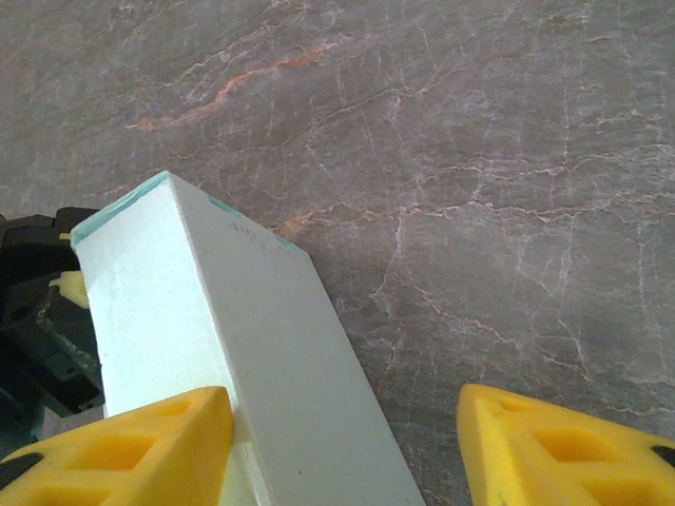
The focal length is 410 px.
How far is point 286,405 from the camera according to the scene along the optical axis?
0.368 ft

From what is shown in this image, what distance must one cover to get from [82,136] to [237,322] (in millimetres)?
319

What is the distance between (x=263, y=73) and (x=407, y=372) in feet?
0.642

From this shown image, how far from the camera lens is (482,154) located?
18.0cm

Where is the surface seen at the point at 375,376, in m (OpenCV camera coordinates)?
(0.015, 0.057, 0.184)

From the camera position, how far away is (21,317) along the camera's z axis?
142 millimetres

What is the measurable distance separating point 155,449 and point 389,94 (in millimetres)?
188

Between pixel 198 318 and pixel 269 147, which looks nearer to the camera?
pixel 198 318

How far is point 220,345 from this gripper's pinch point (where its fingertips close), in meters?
0.035

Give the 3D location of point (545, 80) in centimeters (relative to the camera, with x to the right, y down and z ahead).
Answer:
(8.6, -7.1, 17.3)

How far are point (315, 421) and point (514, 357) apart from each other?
84mm

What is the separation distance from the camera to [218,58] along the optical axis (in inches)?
10.94

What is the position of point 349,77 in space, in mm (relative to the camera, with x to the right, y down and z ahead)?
(4, -93, 222)

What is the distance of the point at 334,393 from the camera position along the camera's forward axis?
0.477ft

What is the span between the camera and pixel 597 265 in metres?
0.152

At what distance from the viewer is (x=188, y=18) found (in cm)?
30.3

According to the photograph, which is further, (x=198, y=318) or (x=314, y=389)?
(x=314, y=389)

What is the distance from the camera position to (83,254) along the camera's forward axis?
0.133m

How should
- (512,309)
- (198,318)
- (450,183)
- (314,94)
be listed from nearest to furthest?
1. (198,318)
2. (512,309)
3. (450,183)
4. (314,94)

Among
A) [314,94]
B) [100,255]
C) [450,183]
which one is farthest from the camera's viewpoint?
[314,94]

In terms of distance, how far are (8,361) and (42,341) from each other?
15mm

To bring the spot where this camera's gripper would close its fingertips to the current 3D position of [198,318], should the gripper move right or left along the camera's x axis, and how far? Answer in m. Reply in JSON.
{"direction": "left", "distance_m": 0.038}

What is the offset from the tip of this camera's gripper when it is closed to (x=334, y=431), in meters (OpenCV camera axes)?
(-0.003, 0.022, 0.036)

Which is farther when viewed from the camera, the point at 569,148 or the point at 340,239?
the point at 340,239

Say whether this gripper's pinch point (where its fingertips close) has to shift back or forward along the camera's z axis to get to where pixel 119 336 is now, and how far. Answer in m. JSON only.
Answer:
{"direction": "forward", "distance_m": 0.025}

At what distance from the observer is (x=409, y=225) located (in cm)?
19.0

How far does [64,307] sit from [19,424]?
47 millimetres
